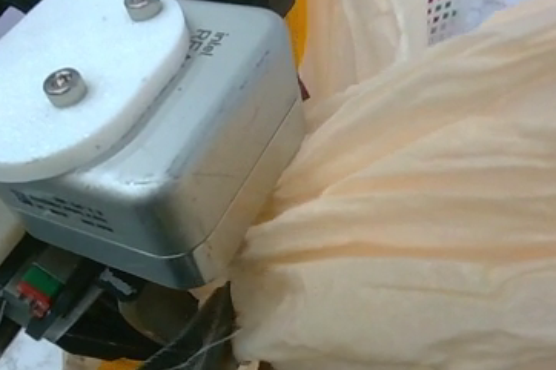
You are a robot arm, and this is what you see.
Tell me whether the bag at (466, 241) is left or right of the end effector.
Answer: Right.
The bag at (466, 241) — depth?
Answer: 3.9 inches.
